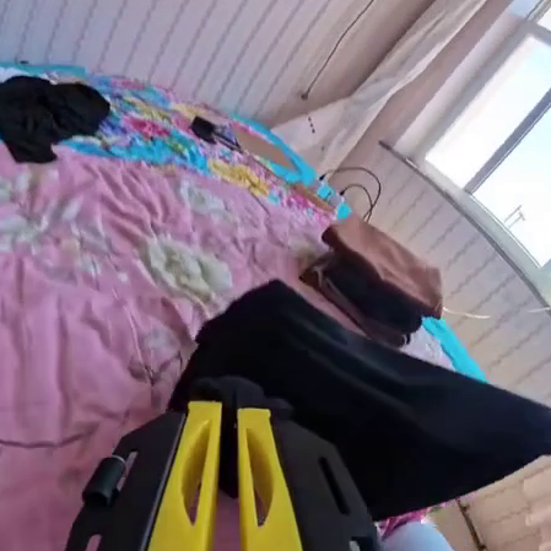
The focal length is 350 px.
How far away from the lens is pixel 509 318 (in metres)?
1.515

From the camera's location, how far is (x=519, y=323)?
1469 mm

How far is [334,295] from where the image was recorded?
793 mm

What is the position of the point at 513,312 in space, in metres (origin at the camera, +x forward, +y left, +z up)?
(1.505, -1.162, -0.087)

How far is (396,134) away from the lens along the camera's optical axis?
2.108 m

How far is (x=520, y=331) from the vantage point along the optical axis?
4.782 feet

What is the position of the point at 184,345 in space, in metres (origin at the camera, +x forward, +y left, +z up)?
(0.451, 0.123, -0.091)

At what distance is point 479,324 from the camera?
1.622 metres

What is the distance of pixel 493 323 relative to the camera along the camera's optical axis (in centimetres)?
157.0

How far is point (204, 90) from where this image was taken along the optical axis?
190.5 centimetres

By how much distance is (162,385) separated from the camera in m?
0.379
